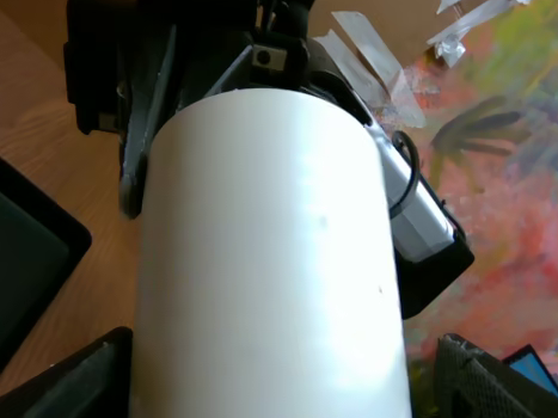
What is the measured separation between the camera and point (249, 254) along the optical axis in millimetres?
79

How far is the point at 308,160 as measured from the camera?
0.304ft

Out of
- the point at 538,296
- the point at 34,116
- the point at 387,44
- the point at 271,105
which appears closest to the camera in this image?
the point at 271,105

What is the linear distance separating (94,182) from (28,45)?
1.077 ft

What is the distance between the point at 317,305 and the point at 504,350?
1.550 metres

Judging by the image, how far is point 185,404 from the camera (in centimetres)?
7.0

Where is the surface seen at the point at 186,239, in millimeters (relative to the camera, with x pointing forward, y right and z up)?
(84, -20, -7)

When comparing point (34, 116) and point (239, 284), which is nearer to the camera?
point (239, 284)

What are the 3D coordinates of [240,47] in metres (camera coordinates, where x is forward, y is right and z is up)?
(0.152, -0.015, 0.063)

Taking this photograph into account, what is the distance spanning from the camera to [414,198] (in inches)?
13.54

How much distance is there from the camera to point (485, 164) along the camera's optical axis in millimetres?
991

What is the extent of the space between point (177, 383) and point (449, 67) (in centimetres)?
96.5

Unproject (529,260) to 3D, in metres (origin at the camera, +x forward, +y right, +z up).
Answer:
(1.123, 0.743, -0.154)

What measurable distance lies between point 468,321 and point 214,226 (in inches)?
54.61

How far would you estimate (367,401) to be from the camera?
0.075 m

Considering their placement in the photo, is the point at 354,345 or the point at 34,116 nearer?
the point at 354,345

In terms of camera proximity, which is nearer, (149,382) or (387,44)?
(149,382)

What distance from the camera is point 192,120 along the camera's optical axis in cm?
9.8

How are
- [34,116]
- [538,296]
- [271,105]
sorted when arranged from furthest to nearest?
1. [538,296]
2. [34,116]
3. [271,105]

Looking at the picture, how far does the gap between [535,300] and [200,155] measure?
141.5 centimetres

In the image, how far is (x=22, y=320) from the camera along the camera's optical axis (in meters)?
0.481

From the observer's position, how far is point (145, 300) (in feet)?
0.285
